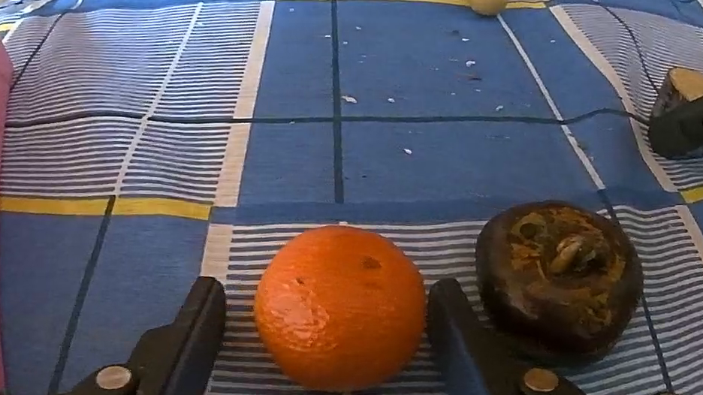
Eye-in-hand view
Should the camera pan left to bring the cloth at pixel (225,86) to the centre of the shot?
A) no B) yes
-> B)
Which is horizontally closer to the image's right edge, the dark brown fruit at pixel (559,272) or the orange at pixel (338,303)?
A) the dark brown fruit B) the orange
-> A)
Suppose the dark brown fruit at pixel (559,272) gets bumped leftward in the photo. Does that move it toward the centre?
A) yes B) no
-> A)
